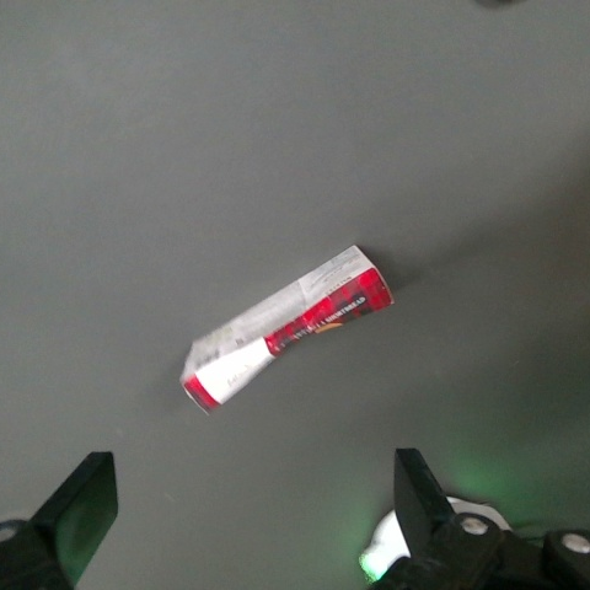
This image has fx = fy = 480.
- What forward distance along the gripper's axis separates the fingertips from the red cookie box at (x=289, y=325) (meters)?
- About 0.268 m, forward only.
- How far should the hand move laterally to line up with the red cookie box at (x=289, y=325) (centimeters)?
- For the red cookie box at (x=289, y=325): 1.6 cm to the right.
